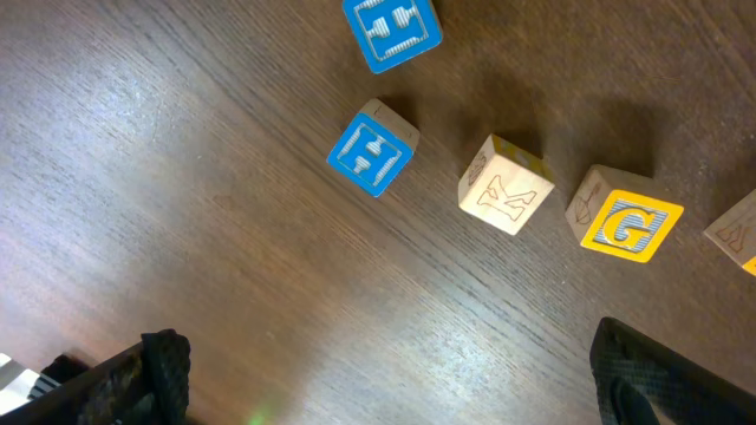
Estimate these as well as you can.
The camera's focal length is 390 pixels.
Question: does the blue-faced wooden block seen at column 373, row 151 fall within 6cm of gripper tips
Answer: no

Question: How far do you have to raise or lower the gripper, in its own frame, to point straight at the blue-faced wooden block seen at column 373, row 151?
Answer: up by 2.2cm

